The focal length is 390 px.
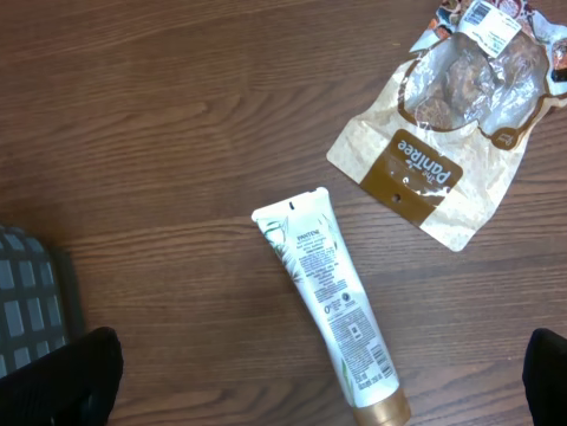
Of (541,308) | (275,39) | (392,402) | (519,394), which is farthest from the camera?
(275,39)

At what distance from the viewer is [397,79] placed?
367mm

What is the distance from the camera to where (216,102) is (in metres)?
0.404

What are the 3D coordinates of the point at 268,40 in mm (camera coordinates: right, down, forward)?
(-15, -178, 401)

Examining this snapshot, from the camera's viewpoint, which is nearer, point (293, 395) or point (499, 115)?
point (499, 115)

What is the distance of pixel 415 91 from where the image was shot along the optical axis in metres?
0.352

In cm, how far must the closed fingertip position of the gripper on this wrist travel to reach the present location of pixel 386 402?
25.3

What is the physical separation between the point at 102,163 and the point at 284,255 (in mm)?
226

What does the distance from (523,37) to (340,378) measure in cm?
33.7

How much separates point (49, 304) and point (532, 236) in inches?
17.18

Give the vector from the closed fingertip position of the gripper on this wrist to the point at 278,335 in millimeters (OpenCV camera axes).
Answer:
(-12, 83, 274)

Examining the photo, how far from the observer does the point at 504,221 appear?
0.341 meters

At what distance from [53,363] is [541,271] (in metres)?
0.380

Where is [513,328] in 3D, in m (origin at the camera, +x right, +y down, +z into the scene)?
(0.210, 0.105, 0.331)

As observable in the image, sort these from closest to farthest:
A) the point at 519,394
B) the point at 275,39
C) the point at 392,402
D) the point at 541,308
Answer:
the point at 519,394
the point at 392,402
the point at 541,308
the point at 275,39

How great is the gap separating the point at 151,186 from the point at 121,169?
0.039 m

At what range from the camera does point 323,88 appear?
0.385m

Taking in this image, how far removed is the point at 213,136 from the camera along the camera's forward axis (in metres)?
0.400

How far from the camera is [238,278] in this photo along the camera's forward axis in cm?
38.1

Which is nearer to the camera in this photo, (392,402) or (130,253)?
(392,402)

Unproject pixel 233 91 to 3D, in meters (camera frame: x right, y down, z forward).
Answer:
(-0.051, -0.125, 0.402)

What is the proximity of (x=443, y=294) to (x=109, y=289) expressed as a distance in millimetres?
330

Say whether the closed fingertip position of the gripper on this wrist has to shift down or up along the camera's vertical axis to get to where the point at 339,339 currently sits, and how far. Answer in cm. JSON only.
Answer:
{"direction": "down", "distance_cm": 6.9}

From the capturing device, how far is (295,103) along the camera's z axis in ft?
1.275

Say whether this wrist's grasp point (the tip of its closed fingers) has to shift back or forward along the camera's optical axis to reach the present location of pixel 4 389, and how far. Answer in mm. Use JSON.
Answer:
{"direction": "back", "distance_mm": 26}

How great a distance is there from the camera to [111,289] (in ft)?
1.323

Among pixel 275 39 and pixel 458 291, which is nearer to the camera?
pixel 458 291
